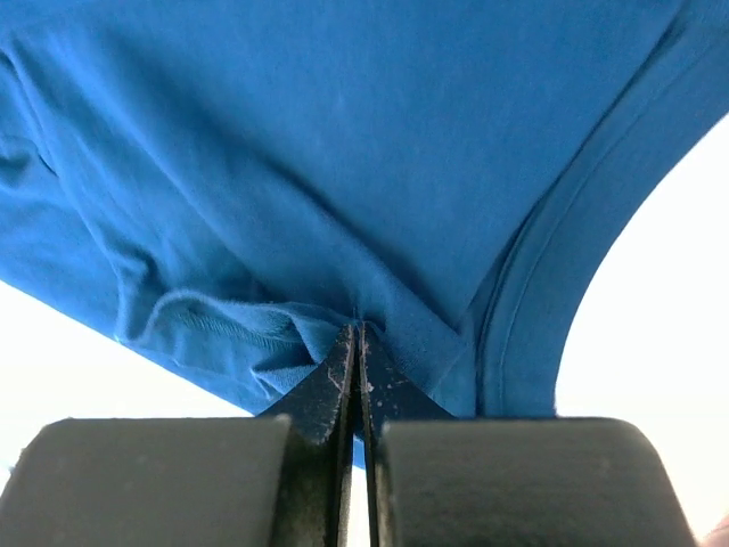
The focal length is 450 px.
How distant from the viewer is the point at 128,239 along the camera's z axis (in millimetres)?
181

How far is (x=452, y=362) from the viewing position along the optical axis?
15.0cm

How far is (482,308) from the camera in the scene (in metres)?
0.150

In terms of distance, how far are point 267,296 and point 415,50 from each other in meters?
0.099

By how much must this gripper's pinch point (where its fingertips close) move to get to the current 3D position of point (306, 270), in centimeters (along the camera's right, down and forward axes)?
(-1.8, -2.2, 1.0)

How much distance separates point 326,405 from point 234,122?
111 millimetres

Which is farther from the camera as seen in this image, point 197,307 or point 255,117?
point 197,307

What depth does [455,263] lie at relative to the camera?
0.477ft

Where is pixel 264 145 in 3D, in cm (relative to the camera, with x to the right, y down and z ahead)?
(-3.4, -4.5, 15.5)

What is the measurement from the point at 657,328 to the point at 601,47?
8.5 cm

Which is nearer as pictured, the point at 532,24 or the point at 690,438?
the point at 532,24

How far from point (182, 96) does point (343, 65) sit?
0.059m

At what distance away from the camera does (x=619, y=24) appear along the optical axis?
115mm

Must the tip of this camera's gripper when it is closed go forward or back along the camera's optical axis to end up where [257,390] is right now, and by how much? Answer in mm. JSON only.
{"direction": "forward", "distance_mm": 37}

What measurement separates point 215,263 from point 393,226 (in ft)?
0.236

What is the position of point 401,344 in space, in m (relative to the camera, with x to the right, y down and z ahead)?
(0.013, 0.023, 0.147)

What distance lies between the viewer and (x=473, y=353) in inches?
6.01

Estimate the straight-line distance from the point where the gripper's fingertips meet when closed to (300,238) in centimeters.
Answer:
3.9

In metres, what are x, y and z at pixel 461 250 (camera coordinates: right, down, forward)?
(0.032, -0.008, 0.144)

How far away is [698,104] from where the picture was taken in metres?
0.117

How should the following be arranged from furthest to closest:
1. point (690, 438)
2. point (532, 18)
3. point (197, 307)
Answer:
point (197, 307), point (690, 438), point (532, 18)

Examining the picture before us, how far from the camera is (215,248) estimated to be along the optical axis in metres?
0.170

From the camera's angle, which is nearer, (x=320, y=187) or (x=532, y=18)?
(x=532, y=18)

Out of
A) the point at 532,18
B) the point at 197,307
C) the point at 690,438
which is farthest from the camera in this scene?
the point at 197,307

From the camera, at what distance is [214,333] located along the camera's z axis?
184 mm

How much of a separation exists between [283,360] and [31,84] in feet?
0.455

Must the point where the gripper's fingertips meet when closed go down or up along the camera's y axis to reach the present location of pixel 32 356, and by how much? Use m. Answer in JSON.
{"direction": "down", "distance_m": 0.024}
